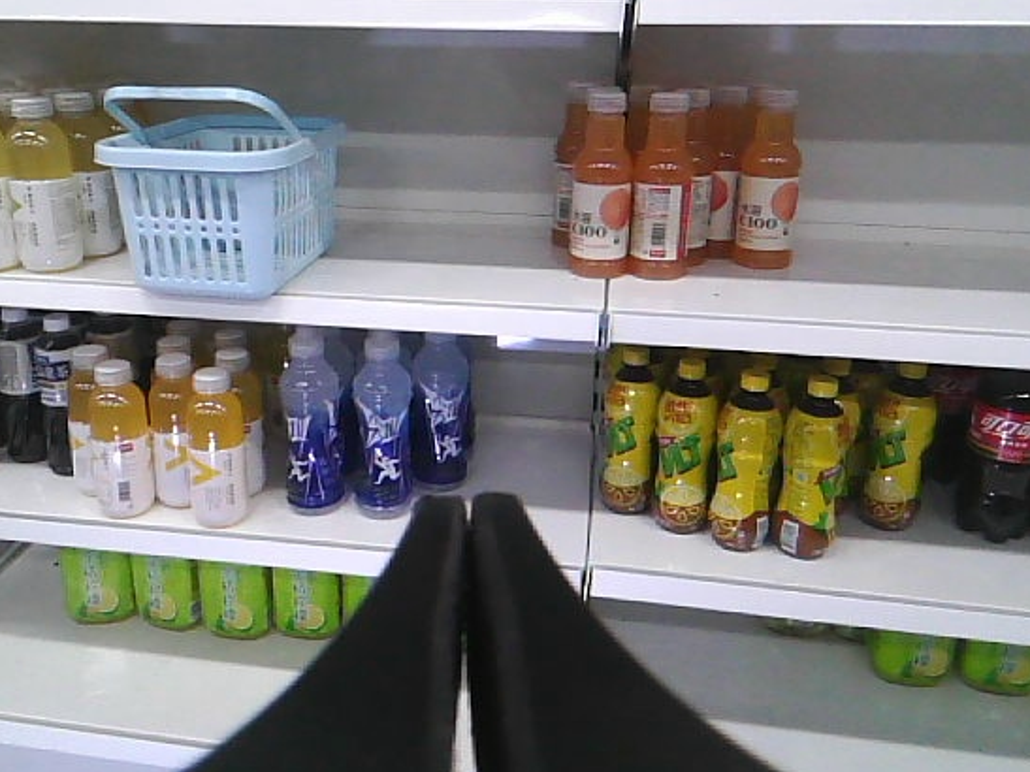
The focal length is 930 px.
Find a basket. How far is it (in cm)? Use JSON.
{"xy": [226, 194], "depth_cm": 89.8}
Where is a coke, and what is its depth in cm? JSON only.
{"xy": [1013, 407], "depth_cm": 101.2}
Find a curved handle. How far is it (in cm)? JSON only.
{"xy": [121, 95], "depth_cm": 89.1}
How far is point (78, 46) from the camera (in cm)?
129.0
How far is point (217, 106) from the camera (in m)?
1.286
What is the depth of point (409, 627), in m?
0.084
